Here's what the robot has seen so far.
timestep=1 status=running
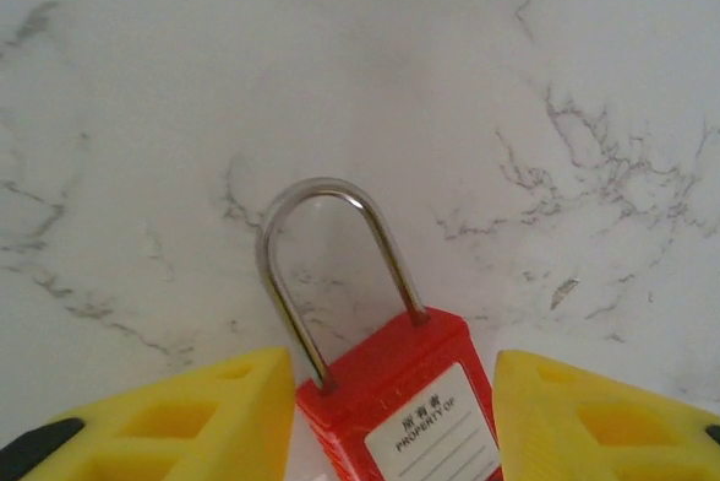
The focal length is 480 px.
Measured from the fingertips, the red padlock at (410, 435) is 1.6 cm away.
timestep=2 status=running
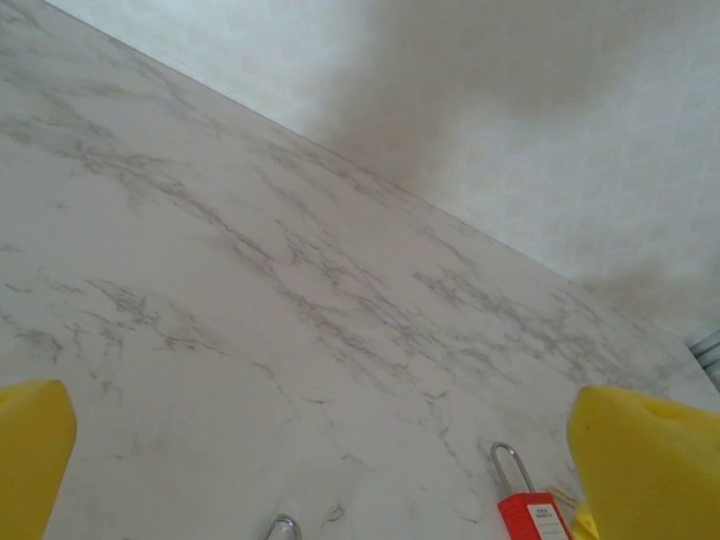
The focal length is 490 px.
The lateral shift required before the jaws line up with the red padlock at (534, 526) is 14.1 cm to the right.
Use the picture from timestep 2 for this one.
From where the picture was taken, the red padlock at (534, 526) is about 32.3 cm away.
